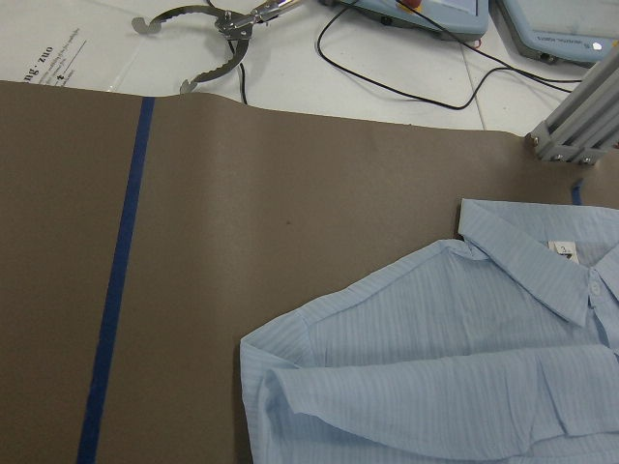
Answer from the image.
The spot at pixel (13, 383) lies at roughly 0.267 metres from the camera.
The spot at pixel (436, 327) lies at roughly 0.338 metres from the camera.
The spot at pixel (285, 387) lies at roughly 0.292 metres from the camera.
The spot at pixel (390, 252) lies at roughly 0.362 metres from the camera.
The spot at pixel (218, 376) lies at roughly 0.292 metres from the camera.
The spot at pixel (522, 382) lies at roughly 0.329 metres from the camera.
